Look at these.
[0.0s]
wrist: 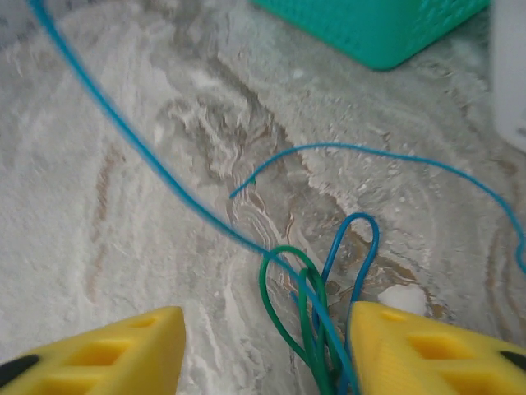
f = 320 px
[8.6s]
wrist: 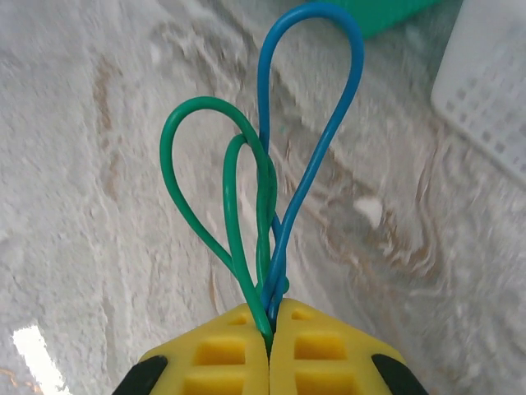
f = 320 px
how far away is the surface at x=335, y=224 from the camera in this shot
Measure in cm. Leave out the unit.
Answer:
20.4
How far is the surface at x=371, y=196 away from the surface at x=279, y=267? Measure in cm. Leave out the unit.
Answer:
14.3
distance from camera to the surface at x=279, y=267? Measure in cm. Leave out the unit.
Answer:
8.9
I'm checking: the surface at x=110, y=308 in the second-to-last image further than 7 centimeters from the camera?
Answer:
yes
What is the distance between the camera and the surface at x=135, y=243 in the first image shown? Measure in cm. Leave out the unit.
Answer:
19.2
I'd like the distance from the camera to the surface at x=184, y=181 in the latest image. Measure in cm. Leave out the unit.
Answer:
20.7
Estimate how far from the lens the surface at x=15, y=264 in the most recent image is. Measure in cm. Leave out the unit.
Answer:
17.7
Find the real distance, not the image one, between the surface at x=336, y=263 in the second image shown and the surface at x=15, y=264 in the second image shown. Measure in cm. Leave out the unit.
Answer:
18.3
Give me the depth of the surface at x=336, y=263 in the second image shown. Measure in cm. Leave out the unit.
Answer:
19.3
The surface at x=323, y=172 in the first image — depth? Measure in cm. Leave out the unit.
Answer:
18.7
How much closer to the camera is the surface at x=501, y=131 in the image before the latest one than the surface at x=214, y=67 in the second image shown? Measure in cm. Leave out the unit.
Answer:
9.3
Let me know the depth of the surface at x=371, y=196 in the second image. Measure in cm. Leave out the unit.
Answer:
21.4
